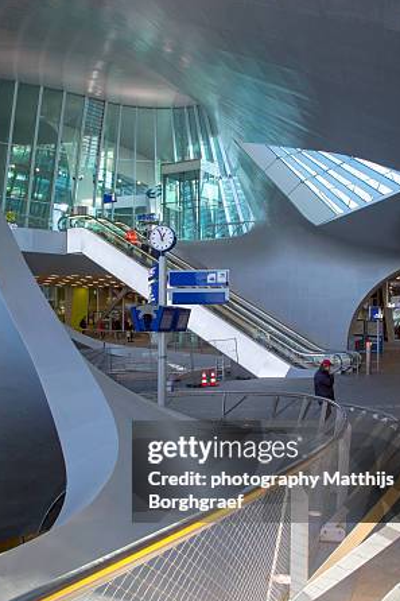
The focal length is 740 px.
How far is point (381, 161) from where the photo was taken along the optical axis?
20.6 metres

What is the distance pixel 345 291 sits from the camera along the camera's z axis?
3563 centimetres

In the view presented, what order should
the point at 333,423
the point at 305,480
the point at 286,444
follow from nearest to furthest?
the point at 305,480 < the point at 333,423 < the point at 286,444

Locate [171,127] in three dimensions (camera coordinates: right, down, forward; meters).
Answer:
(-1.64, -10.00, 43.40)

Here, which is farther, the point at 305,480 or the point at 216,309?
the point at 216,309

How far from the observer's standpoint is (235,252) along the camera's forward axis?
1519 inches

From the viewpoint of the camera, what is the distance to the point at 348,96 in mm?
15556

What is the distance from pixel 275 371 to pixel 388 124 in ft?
31.2

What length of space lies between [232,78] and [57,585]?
16826 mm

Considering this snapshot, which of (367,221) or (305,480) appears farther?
(367,221)

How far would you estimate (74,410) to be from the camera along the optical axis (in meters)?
9.79

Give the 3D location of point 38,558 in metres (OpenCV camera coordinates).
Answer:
(-1.56, 2.49, 7.04)

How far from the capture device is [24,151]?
39875 millimetres

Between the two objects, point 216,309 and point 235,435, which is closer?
point 235,435

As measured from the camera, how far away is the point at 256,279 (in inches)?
1461

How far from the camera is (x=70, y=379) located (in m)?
9.95

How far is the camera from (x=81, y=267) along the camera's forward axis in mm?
38767

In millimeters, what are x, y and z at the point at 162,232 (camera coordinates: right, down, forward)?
(-768, -1380, 15160)

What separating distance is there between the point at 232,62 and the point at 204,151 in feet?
88.8

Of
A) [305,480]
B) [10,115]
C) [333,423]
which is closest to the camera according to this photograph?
[305,480]

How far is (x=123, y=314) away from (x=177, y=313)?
1729 inches

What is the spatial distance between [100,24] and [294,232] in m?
16.6

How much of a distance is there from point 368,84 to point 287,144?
8.07m
